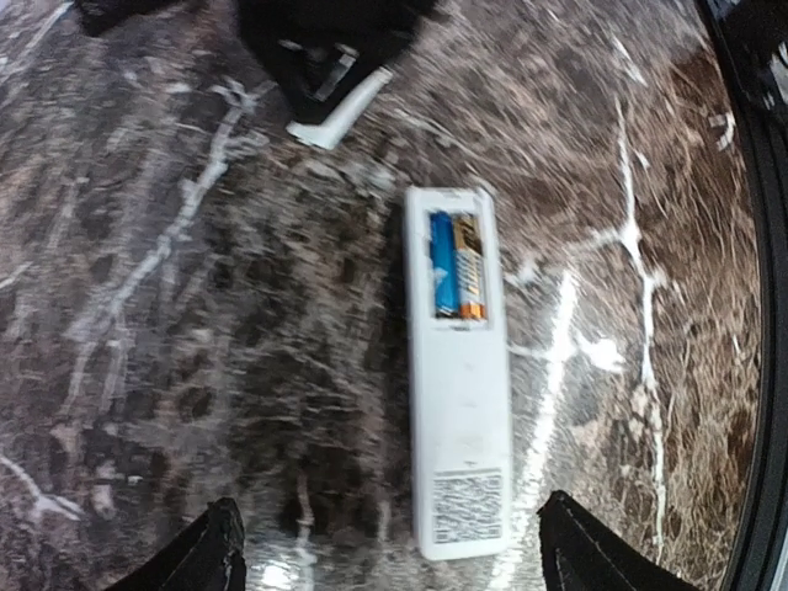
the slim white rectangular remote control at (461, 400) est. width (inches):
1.5
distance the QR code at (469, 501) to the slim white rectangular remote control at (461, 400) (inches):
1.5
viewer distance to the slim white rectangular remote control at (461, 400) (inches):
5.9
